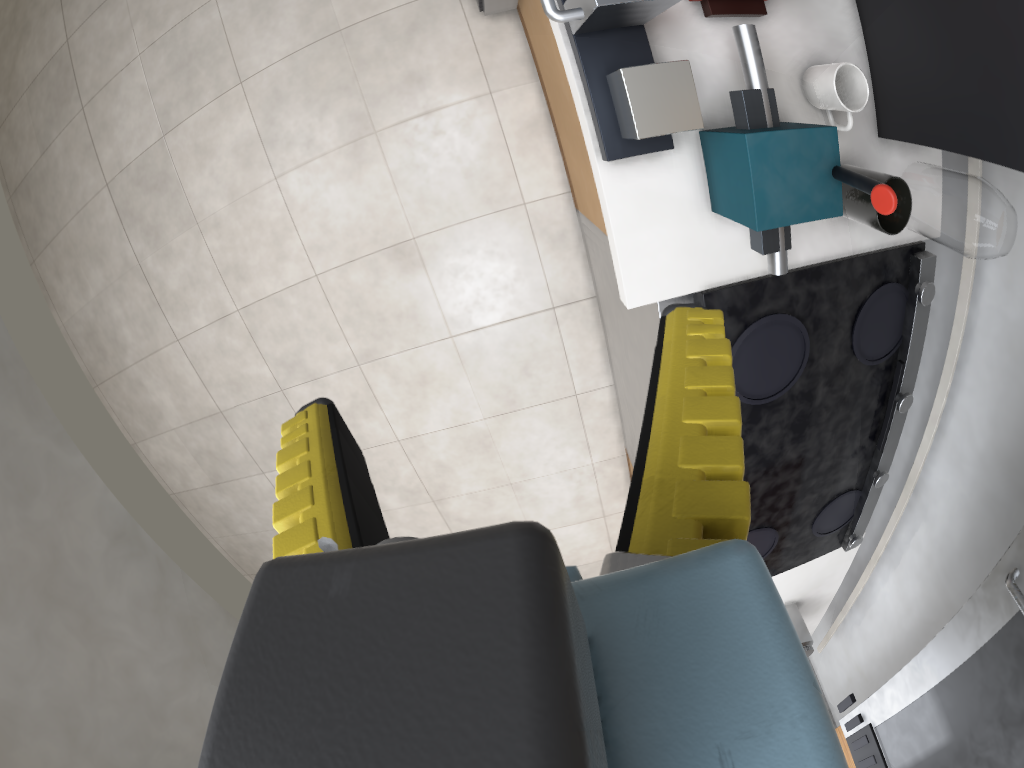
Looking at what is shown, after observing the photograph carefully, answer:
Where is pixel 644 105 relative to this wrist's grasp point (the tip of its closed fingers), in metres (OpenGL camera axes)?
(0.175, 0.361, -0.337)

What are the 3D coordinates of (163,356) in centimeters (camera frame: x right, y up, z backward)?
(-170.4, 13.4, -171.0)

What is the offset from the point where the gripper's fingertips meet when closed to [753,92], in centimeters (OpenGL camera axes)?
(34.7, 41.6, -33.0)

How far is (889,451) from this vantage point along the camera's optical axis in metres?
0.932

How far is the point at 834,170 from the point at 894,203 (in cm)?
18.0

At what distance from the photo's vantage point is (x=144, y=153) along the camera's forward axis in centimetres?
121.9

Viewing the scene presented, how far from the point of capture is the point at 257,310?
5.366 feet

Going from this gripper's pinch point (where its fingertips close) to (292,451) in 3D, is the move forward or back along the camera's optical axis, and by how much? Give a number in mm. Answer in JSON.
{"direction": "back", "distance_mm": 28}

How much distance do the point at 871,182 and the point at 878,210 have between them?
0.203 feet

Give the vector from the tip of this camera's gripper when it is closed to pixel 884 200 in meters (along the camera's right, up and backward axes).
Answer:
(0.419, 0.206, -0.200)

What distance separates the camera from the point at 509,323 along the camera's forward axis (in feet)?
5.676

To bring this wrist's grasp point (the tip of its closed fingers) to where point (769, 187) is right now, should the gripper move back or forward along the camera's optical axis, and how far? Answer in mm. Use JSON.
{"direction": "forward", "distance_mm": 355}

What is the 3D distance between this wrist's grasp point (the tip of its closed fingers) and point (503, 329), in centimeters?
161.5

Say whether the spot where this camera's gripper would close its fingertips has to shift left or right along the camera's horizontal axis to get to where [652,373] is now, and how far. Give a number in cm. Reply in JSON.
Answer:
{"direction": "right", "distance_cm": 3.9}

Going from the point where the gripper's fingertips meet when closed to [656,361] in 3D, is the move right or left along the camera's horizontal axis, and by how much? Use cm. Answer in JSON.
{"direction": "right", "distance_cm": 4.1}

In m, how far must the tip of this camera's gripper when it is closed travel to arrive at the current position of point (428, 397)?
1.787

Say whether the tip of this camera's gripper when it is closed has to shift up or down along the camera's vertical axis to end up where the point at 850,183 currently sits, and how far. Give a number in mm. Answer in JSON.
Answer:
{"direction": "up", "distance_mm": 271}

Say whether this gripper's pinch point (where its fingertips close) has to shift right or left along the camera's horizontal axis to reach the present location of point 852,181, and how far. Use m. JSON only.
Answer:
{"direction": "right", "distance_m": 0.455}

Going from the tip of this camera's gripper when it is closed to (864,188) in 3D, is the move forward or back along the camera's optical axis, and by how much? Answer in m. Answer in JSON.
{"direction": "forward", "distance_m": 0.256}
